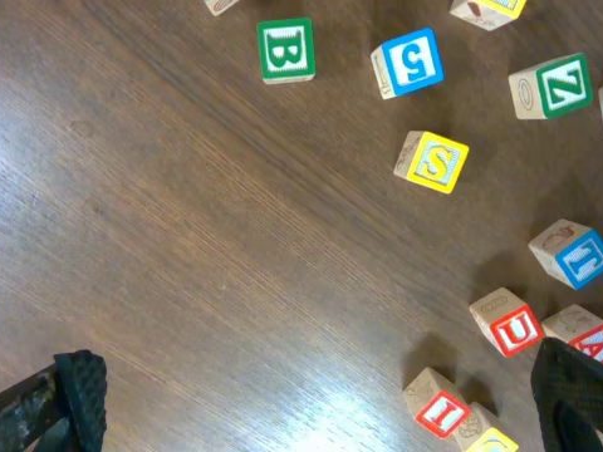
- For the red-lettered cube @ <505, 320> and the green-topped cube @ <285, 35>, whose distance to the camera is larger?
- The red-lettered cube.
